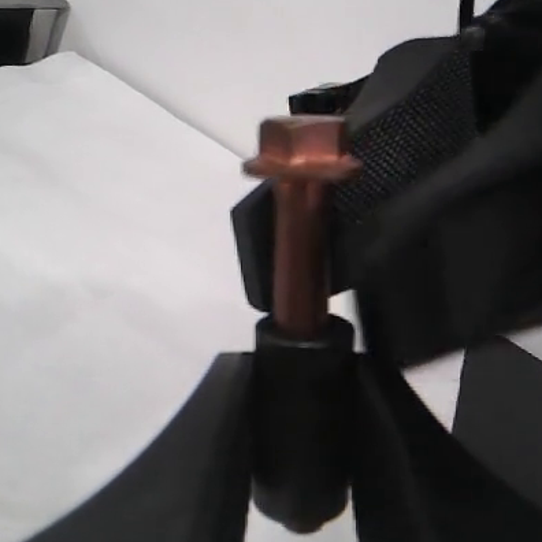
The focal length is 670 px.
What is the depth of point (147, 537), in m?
0.064
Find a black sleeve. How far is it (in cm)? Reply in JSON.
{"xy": [299, 424], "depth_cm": 10.2}
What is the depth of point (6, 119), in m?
0.638
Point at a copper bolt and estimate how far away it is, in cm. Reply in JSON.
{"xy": [297, 234], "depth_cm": 10.0}
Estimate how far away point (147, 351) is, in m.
0.476
